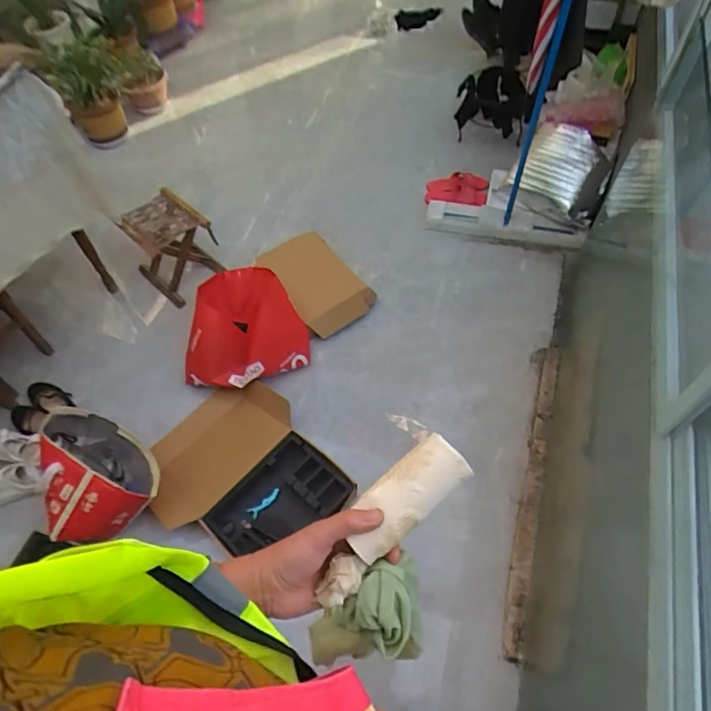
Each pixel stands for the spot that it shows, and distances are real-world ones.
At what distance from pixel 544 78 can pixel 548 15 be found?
26.2cm

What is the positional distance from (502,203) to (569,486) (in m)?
1.147

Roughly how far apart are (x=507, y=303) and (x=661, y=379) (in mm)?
974

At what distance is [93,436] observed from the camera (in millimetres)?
1455

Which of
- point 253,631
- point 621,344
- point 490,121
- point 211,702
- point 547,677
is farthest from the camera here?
point 490,121

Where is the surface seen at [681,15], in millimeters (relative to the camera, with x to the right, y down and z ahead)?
(900, -938, 1412)

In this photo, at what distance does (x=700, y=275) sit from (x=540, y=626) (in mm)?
1216

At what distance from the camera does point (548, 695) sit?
118.2 centimetres

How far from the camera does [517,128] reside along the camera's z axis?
7.879 feet

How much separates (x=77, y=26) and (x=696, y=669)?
2659mm

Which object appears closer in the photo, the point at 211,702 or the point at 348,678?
the point at 211,702

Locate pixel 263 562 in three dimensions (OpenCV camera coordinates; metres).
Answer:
(-0.081, 0.183, 0.453)

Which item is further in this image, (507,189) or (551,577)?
(507,189)

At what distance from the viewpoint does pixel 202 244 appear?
1893mm

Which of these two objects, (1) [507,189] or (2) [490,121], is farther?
(2) [490,121]

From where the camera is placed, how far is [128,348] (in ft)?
6.707

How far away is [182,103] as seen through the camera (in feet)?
6.977

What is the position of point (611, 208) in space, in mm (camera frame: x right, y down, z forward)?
(902, -517, 1807)

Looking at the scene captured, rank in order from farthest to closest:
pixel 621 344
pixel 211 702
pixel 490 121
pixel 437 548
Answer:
pixel 490 121
pixel 621 344
pixel 437 548
pixel 211 702

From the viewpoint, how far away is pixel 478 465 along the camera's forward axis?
154.6cm

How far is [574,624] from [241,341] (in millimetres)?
1199

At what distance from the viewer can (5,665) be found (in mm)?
233

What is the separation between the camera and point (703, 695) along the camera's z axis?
0.648m
